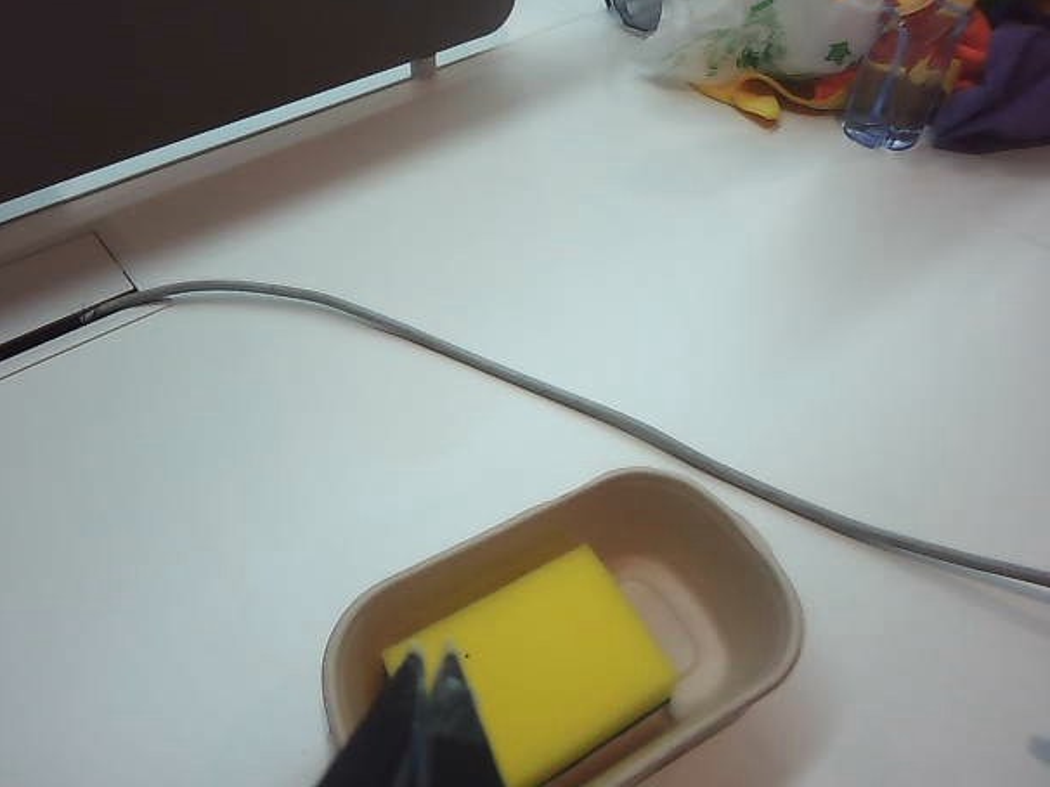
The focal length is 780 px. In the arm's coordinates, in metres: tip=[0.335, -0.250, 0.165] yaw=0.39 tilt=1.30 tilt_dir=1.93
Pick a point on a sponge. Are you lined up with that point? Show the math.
Sponge: pixel (541, 656)
Going straight down, the gripper lands: below the image
Offset right in the image ~ 0.034 m
Offset up in the image ~ 0.057 m
Image right, in the arm's axes = (cos(yaw), sin(yaw)) = (cos(0.39), sin(0.39)) = (0.925, 0.380)
Image up, in the arm's axes = (-sin(yaw), cos(yaw)) = (-0.380, 0.925)
Move = offset right * image right + offset up * image up = 0.034 * (0.925, 0.380) + 0.057 * (-0.380, 0.925) = (0.010, 0.066) m
Target = tip + move = (0.335, -0.250) + (0.010, 0.066) = (0.345, -0.184) m
Length of the move = sqrt(0.010**2 + 0.066**2) = 0.067 m
Lined up (within 0.02 m)? 0.067 >= 0.02, so no
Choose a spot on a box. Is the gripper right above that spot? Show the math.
Box: pixel (756, 565)
Going straight down, the gripper lands: below the image
Offset right in the image ~ 0.127 m
Offset up in the image ~ 0.096 m
Image right, in the arm's axes = (cos(yaw), sin(yaw)) = (cos(0.39), sin(0.39)) = (0.925, 0.380)
Image up, in the arm's axes = (-sin(yaw), cos(yaw)) = (-0.380, 0.925)
Move = offset right * image right + offset up * image up = 0.127 * (0.925, 0.380) + 0.096 * (-0.380, 0.925) = (0.081, 0.137) m
Target = tip + move = (0.335, -0.250) + (0.081, 0.137) = (0.416, -0.113) m
Length of the move = sqrt(0.081**2 + 0.137**2) = 0.159 m
Lined up (within 0.02 m)? 0.159 >= 0.02, so no
